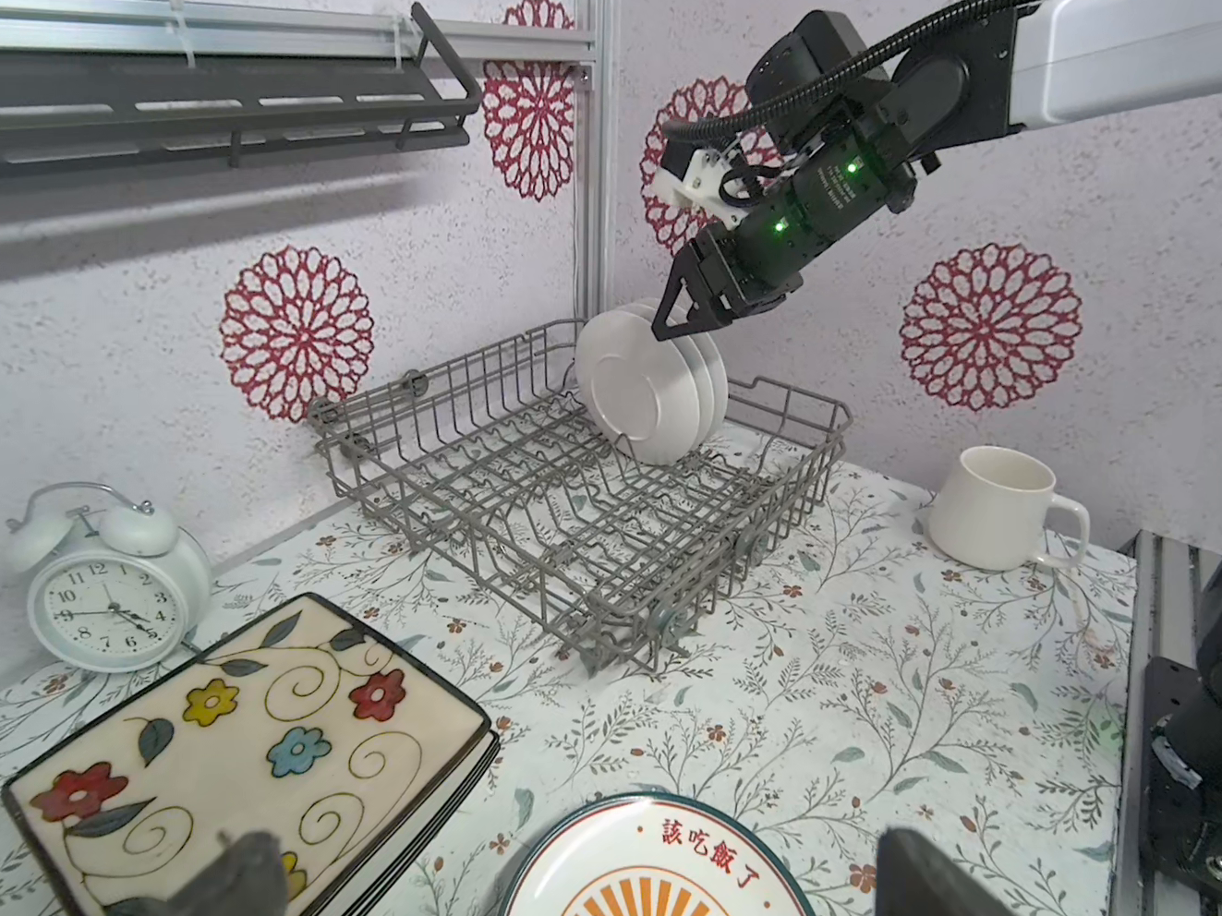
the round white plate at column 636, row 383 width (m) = 0.180
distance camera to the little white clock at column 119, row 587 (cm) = 47.1
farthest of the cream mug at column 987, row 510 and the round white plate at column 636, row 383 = round white plate
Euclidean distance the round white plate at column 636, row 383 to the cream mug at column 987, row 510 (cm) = 37.3
